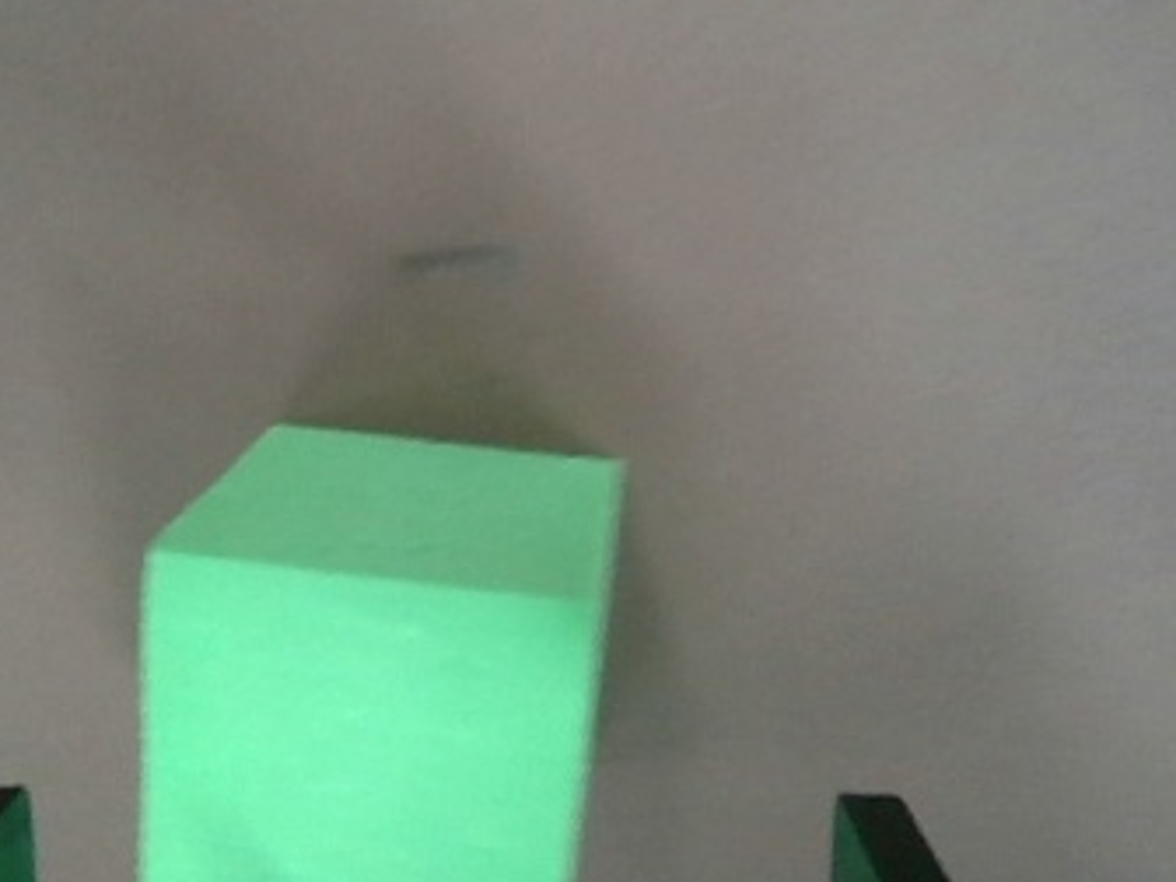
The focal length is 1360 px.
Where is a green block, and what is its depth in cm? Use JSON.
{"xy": [386, 694], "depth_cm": 17.8}
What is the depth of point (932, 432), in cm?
22.5
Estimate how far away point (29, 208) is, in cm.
23.6
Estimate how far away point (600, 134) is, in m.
0.220
